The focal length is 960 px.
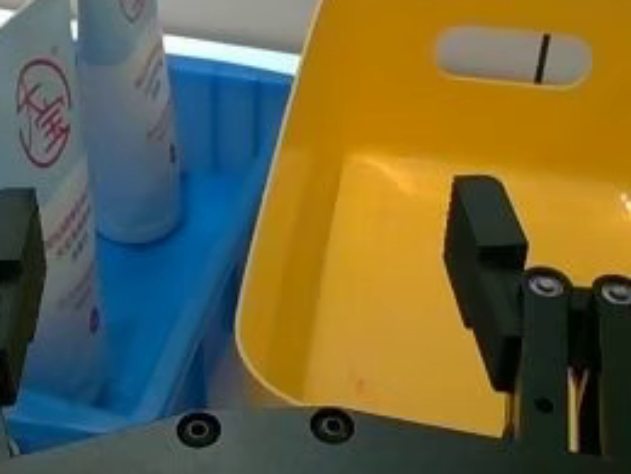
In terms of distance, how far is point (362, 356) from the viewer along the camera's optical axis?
1.368 feet

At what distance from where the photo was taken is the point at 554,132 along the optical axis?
1.573 ft

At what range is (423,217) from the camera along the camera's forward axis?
485 mm

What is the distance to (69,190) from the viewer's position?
0.331 metres

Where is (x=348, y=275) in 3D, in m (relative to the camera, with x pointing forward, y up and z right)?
(0.450, -0.017, 0.014)

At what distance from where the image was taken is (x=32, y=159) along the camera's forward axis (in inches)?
12.05

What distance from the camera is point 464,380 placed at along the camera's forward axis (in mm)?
414

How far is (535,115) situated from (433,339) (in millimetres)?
127

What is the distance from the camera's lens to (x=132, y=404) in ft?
1.289

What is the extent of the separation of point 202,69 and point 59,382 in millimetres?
185

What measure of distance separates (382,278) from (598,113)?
0.131 meters

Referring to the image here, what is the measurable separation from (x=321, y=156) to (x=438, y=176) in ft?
0.206

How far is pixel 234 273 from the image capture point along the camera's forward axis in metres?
0.398

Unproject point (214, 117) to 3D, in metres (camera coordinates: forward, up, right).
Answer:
(0.493, 0.062, -0.053)

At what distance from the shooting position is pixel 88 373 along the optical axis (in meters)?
0.373

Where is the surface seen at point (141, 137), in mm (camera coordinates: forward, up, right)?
(427, 45, -79)
